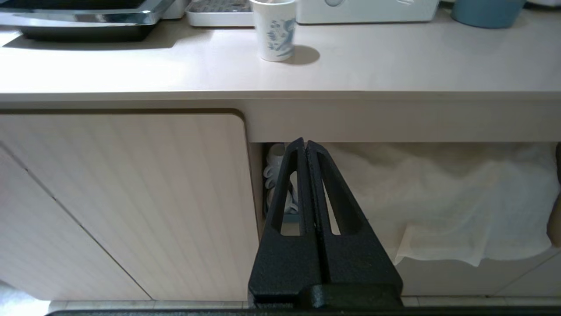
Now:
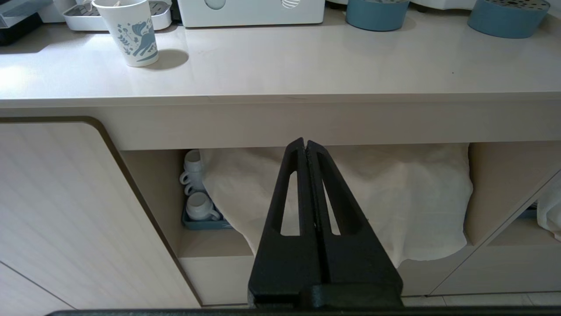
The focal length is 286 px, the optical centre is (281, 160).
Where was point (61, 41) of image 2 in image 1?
[187, 36]
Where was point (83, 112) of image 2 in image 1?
[230, 104]
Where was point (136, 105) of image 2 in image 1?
[286, 98]
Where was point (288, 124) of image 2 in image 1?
[423, 120]
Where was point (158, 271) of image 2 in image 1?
[240, 261]
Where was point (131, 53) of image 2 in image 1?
[275, 48]
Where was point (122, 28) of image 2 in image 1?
[276, 24]
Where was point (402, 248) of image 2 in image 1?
[484, 246]
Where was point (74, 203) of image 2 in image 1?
[190, 192]
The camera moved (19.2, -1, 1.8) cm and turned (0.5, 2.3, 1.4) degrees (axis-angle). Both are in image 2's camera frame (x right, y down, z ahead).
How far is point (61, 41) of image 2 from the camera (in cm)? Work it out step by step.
In image 1: (187, 36)
Lens distortion: small
Without the rotation = (187, 36) rotated by (-0.5, -2.3, -1.4) degrees = (171, 40)
Shift in x = 171 − 61 = 110 px
Pixels from centre = 171 − 281 = -110 px
Depth = (focal length × move right − pixels from centre × move ahead) ÷ shift = (286 × 19.2 − (-110) × 1.8) ÷ 110 = (5491.2 − (-198)) ÷ 110 = 5689.2 ÷ 110 = 51.7 cm
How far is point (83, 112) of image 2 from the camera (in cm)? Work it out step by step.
In image 1: (230, 104)
Lens distortion: small
Without the rotation = (230, 104) rotated by (-0.5, -2.3, -1.4) degrees = (217, 108)
Shift in x = 217 − 83 = 134 px
Pixels from centre = 217 − 281 = -64 px
Depth = (focal length × move right − pixels from centre × move ahead) ÷ shift = (286 × 19.2 − (-64) × 1.8) ÷ 134 = (5491.2 − (-115.2)) ÷ 134 = 5606.4 ÷ 134 = 41.8 cm
